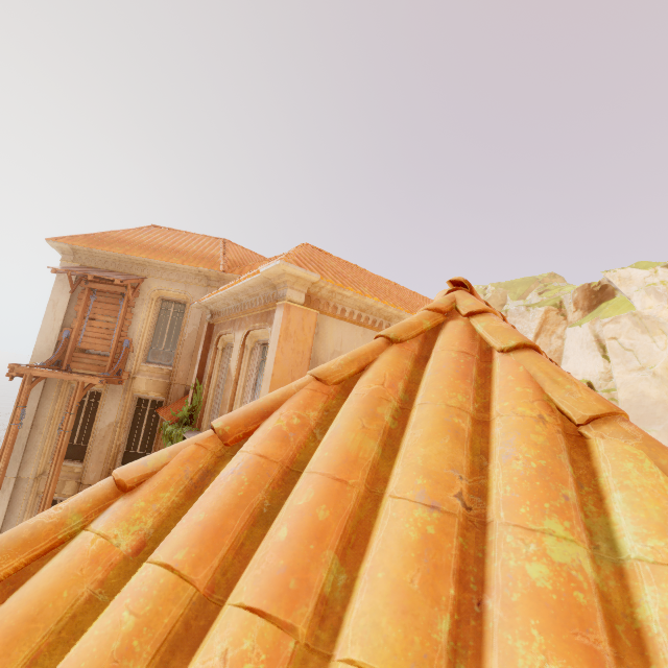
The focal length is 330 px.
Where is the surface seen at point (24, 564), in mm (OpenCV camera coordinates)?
(-802, 596, 865)

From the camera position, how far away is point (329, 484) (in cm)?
93

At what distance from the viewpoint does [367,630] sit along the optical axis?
63cm

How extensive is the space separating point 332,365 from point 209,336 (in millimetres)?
10087

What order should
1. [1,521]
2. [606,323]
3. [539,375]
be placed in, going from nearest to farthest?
[539,375] < [1,521] < [606,323]

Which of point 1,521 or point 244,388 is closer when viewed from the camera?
point 244,388

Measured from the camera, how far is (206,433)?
1.22 m

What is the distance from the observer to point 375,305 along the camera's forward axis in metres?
7.70

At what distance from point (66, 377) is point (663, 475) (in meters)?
13.6

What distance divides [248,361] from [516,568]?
320 inches

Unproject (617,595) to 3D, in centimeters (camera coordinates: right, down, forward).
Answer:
(57, 52, 67)

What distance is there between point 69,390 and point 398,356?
14857mm

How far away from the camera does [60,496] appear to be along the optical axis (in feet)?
38.4

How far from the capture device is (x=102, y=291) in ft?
41.6

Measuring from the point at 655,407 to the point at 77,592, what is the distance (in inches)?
723

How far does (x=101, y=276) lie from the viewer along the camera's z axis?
11.2 metres

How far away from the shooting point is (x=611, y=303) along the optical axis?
56.1 ft

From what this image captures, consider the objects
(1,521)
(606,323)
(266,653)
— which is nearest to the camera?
(266,653)

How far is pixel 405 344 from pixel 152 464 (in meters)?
1.11

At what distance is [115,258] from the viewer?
12.7 metres

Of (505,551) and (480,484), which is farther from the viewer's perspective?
(480,484)

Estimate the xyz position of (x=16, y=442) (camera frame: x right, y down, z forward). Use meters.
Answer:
(-10.94, 3.72, 11.49)

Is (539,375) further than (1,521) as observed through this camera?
No
